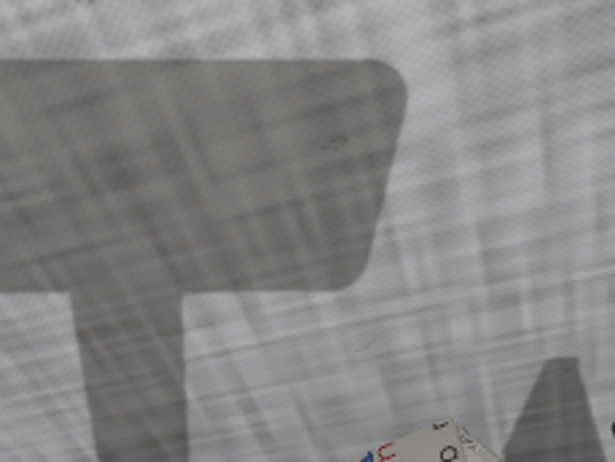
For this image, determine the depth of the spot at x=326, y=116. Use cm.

9.9 cm

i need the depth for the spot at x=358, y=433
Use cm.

14.8 cm

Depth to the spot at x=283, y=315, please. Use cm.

12.3 cm

